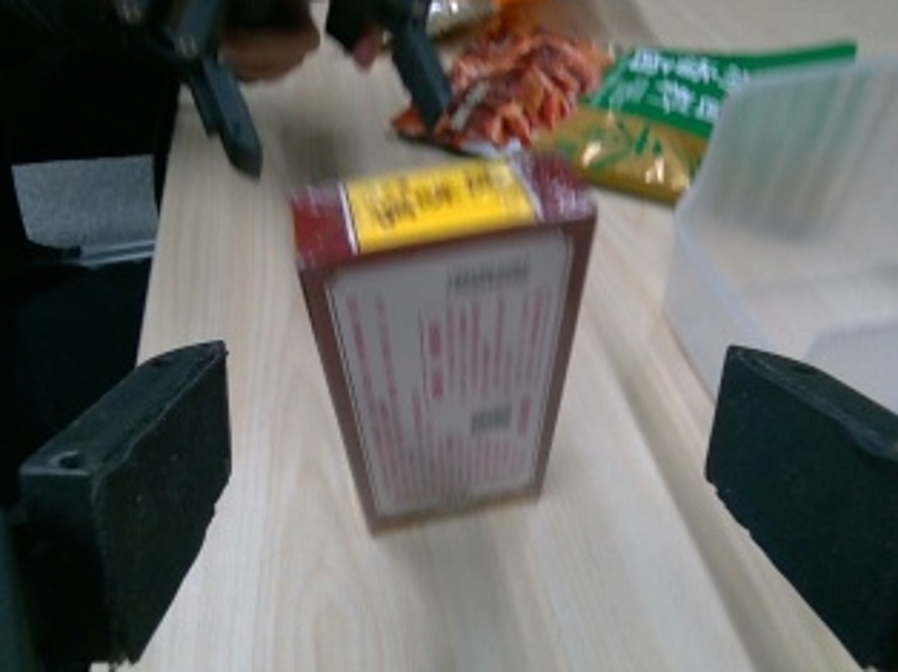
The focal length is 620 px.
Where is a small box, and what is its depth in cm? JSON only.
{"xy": [444, 250], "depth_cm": 11.9}
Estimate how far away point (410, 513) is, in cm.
19.6
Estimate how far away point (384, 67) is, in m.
0.43
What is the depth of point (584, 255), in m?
0.13
